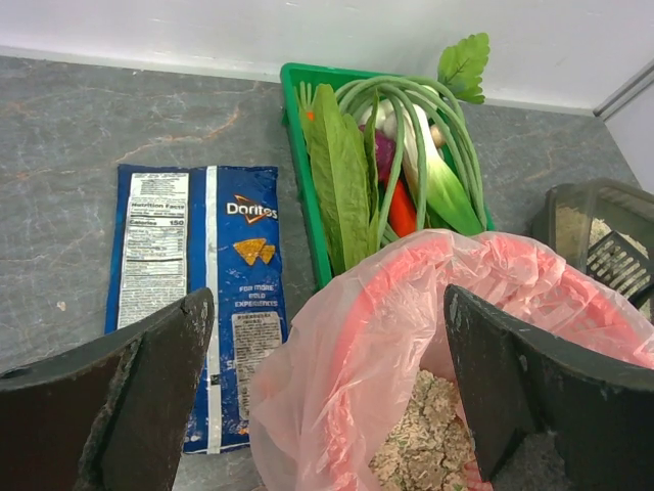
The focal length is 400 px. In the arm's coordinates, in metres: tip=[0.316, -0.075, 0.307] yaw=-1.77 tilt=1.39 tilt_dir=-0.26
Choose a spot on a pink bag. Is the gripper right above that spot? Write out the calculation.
Pink bag: at (330, 393)
Going straight down, the gripper lands at: (266, 381)
Error right in the picture: about 0.022 m
Error up in the picture: about -0.021 m
Picture right, in the arm's axes = (cos(yaw), sin(yaw)) = (cos(-1.77), sin(-1.77)) = (-0.198, -0.980)
Picture up, in the arm's axes = (-sin(yaw), cos(yaw)) = (0.980, -0.198)
Move = error right * picture right + error up * picture up = 0.022 * (-0.198, -0.980) + (-0.021) * (0.980, -0.198) = (-0.025, -0.017) m
Goal = tip + move = (0.316, -0.075) + (-0.025, -0.017) = (0.291, -0.092) m
Length of the move = sqrt((-0.025)^2 + (-0.017)^2) = 0.030 m
Lined up (within 0.02 m)? 0.030 >= 0.02, so no
